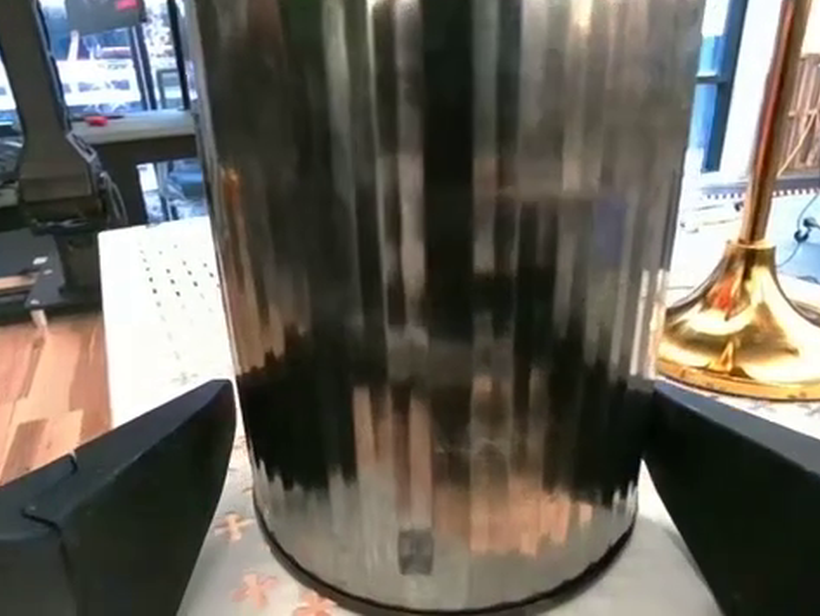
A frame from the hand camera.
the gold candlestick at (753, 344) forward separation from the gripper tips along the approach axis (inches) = 1.2
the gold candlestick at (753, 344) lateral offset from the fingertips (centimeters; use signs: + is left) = -8.0
